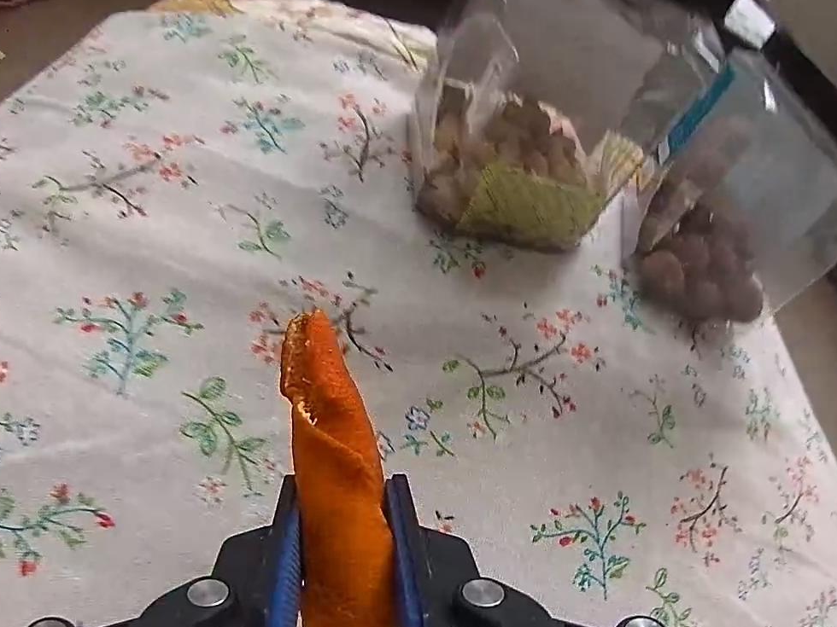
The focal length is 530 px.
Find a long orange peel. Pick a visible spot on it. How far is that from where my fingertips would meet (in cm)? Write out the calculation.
Where the fingertips would meet: pixel (345, 502), depth ~ 13.1 cm
Long orange peel: pixel (339, 479), depth ~ 9.8 cm
Ahead = object depth - fingertip depth = 9.8 - 13.1 = -3.3 cm
Right of the fingertips ~ -0.1 cm
Down from the fingertips ~ -1.3 cm
Distance = sqrt(ahead**2 + right**2 + down**2) = sqrt((-3.3)**2 + (-0.1)**2 + (-1.3)**2) = 3.5 cm
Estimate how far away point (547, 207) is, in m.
0.219
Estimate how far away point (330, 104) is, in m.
0.253
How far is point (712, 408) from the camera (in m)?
0.226
